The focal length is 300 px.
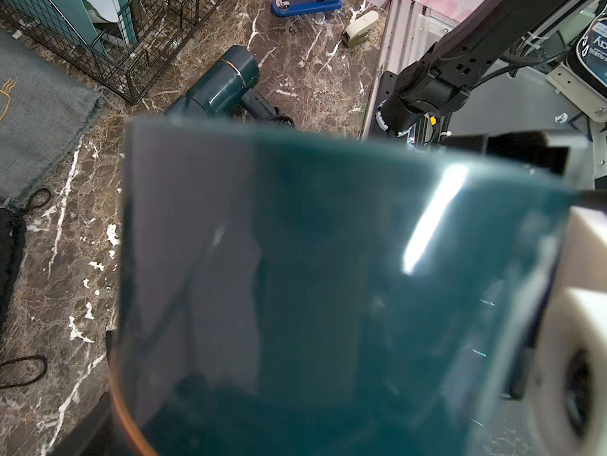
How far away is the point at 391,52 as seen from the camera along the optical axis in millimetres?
637

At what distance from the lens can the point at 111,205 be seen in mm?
381

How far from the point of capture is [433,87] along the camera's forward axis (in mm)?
463

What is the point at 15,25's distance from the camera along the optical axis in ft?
1.268

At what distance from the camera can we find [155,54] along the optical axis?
1.514 ft

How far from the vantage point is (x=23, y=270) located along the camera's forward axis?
324 millimetres

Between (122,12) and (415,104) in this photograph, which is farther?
(415,104)

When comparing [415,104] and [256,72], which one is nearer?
[256,72]

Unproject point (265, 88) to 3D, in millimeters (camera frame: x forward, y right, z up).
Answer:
(520, -70, 231)

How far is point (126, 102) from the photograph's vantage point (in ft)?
1.394

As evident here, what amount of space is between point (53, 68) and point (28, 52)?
4.7cm

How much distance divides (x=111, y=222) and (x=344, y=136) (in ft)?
1.337

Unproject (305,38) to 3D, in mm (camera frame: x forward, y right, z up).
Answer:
(580, -2, 341)

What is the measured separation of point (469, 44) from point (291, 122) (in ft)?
0.783

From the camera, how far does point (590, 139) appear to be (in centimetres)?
76.5

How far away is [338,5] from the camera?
61.0 cm

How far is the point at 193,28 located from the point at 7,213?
40.2 cm

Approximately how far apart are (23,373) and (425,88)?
2.090 feet

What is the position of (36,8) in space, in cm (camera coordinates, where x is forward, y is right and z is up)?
(36.1, -38.1, 29.6)

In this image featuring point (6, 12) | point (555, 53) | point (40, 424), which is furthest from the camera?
point (555, 53)

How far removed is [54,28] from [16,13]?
0.247ft

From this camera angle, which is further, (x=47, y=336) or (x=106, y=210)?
(x=106, y=210)

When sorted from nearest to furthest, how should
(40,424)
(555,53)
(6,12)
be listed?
(40,424) < (6,12) < (555,53)
